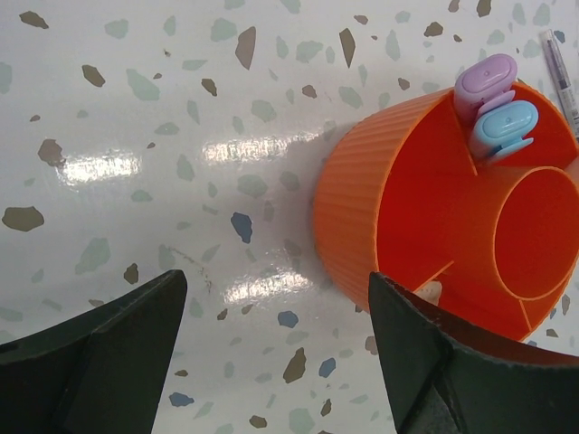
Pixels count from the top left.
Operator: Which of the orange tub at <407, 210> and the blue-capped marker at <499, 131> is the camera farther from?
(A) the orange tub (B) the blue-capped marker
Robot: (A)
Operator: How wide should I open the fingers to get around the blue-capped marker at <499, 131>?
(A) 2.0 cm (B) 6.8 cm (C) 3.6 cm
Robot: (A)
